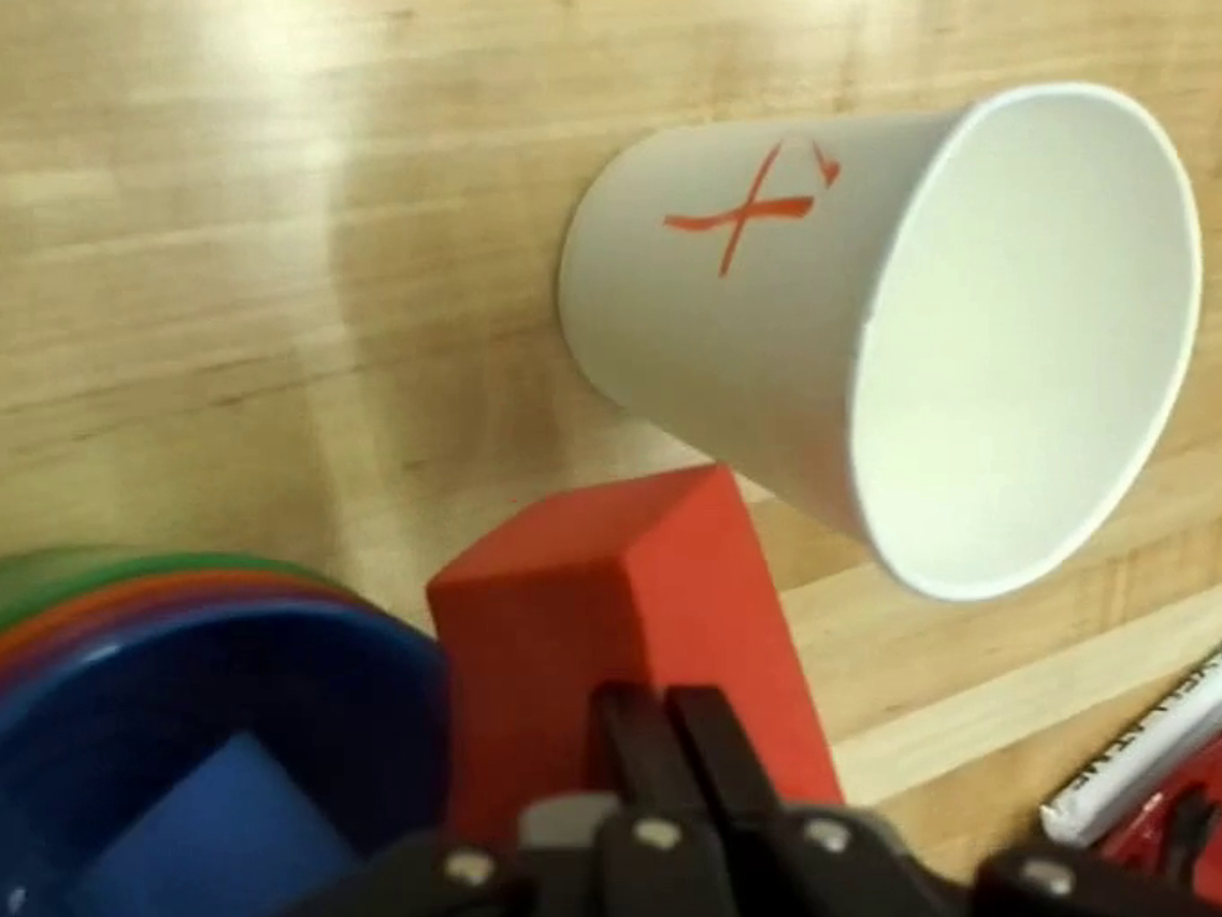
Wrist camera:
<question>open gripper how much for the white paper cup near (x=881, y=293), in mm? Answer in JSON.</question>
<answer>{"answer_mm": 72}</answer>
<question>How far is the white paper cup near (x=881, y=293) from where the picture was taken, in mm? Answer in JSON.</question>
<answer>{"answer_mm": 179}</answer>
